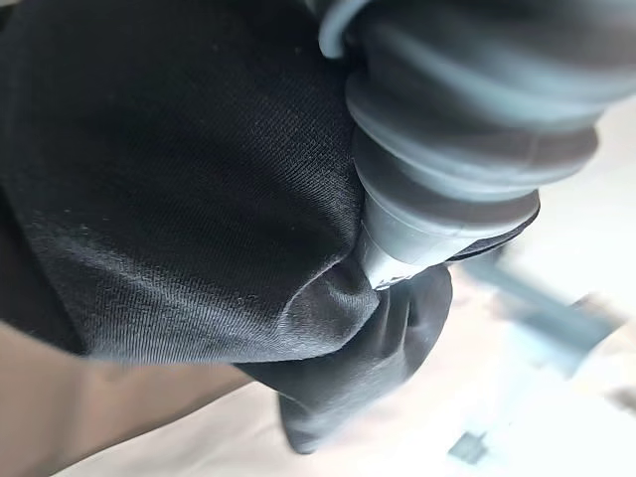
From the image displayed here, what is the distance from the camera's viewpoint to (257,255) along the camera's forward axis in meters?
0.067

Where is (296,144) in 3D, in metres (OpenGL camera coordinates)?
(-0.007, 0.023, -0.068)

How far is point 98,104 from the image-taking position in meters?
0.067

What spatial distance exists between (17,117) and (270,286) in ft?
0.222

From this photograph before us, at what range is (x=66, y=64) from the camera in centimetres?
6.5

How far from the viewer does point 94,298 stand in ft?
0.219

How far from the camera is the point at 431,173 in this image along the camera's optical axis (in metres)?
0.068

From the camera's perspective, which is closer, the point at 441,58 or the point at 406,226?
the point at 441,58

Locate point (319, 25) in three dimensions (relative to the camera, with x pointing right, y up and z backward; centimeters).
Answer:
(-0.1, 4.7, -6.4)

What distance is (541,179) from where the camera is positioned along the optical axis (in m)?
0.065

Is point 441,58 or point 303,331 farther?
point 303,331

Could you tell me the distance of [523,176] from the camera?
0.208ft

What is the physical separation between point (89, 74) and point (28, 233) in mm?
37

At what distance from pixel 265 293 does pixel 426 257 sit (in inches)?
1.80

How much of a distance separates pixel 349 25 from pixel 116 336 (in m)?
0.085

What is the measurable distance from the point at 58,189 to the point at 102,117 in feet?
0.060

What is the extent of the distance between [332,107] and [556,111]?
4.4cm

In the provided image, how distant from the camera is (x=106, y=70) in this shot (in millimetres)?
65

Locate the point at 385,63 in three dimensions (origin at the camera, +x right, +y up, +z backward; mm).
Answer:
(12, 37, -61)

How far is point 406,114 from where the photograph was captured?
63 millimetres
